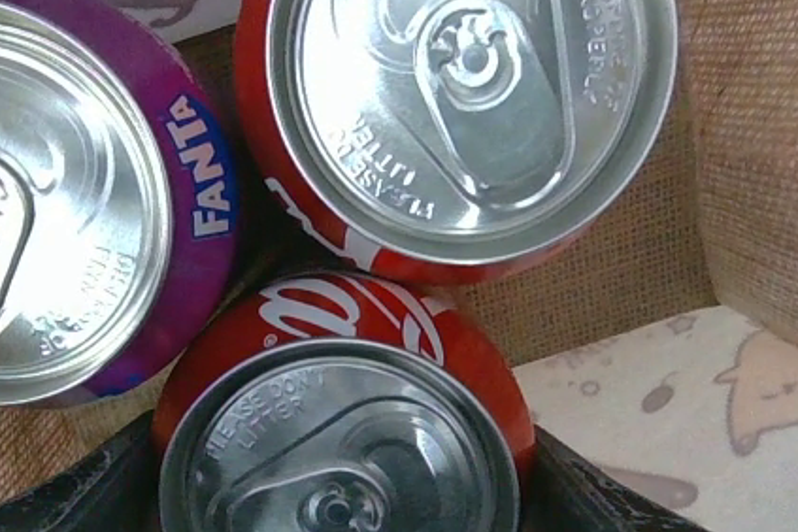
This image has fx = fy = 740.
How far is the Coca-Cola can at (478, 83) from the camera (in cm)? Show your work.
Real size ≈ 5.9 cm
Edge pixels: (236, 83), (672, 83)
Apparent size = 672 − 236 = 436 px
Depth = focal length × real size / apparent size = 740 × 5.9 / 436 = 10.0 cm
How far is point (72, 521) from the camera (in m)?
0.090
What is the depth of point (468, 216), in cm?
10.1
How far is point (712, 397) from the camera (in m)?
0.176
